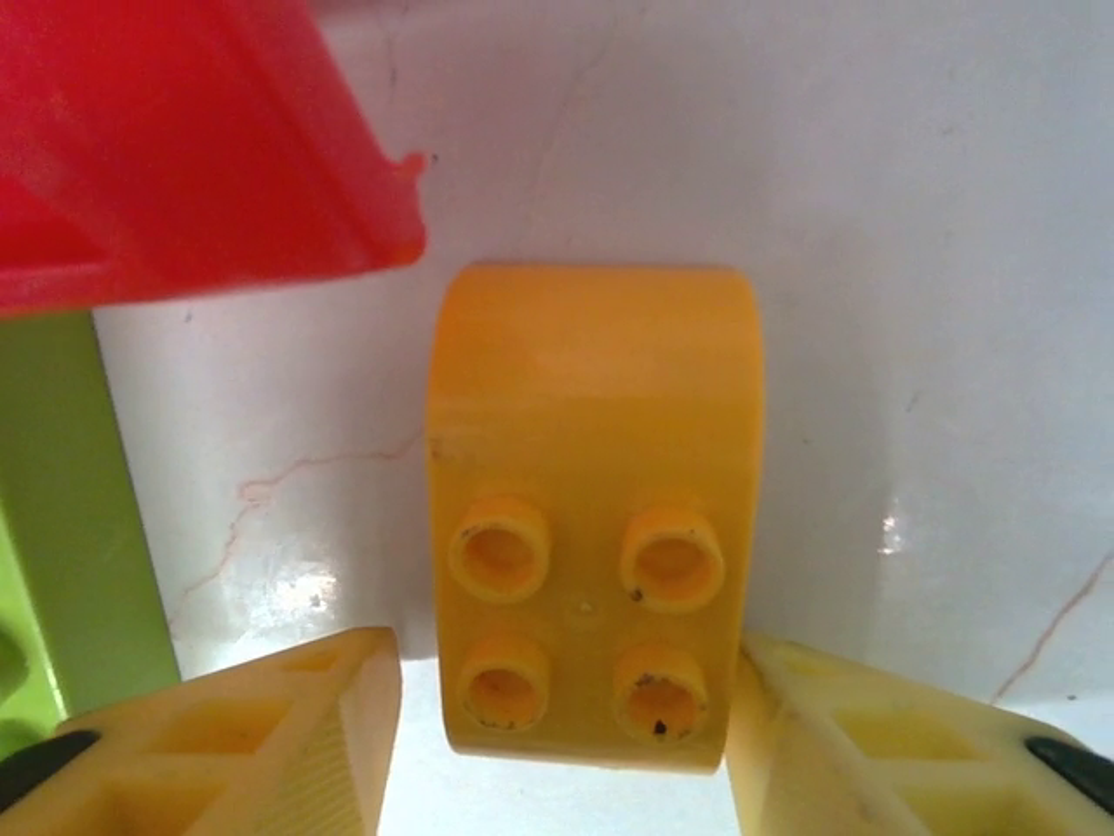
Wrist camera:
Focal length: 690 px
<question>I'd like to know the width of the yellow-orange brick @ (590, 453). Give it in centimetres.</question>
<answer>approx. 3.2 centimetres</answer>
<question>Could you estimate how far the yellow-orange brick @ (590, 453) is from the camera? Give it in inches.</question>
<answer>approx. 2.6 inches</answer>
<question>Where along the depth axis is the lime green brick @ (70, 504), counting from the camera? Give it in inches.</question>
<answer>approx. 3.3 inches</answer>
